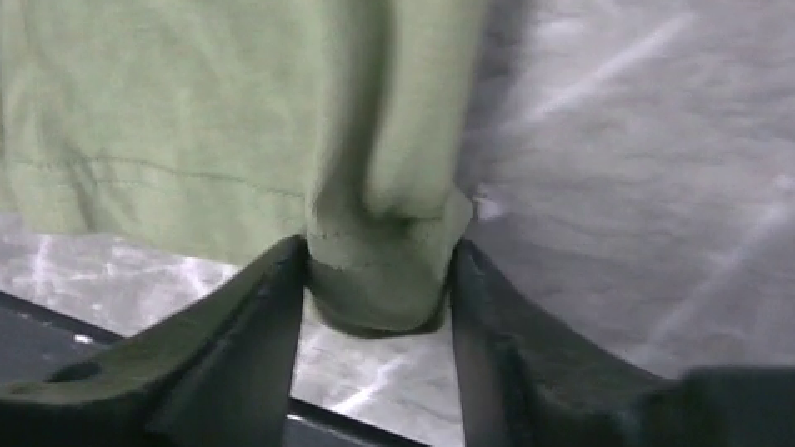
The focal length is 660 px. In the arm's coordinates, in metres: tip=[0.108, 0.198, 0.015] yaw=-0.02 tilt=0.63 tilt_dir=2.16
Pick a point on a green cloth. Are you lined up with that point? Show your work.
Green cloth: pixel (169, 12)
Spot straight below the gripper: (375, 256)
Gap right in the picture ≈ -0.053 m
Gap up in the picture ≈ 0.052 m
Picture right, in the arm's axes = (cos(yaw), sin(yaw)) = (cos(-0.02), sin(-0.02)) = (1.000, -0.020)
Picture up, in the arm's axes = (-sin(yaw), cos(yaw)) = (0.020, 1.000)
Move = gap right × picture right + gap up × picture up = -0.053 × (1.000, -0.020) + 0.052 × (0.020, 1.000) = (-0.052, 0.053) m
Target = tip + move = (0.108, 0.198) + (-0.052, 0.053) = (0.056, 0.251) m
Distance to move = √((-0.052)² + 0.053²) = 0.074 m
Lined up (within 0.02 m)? 0.074 ≥ 0.02, so no
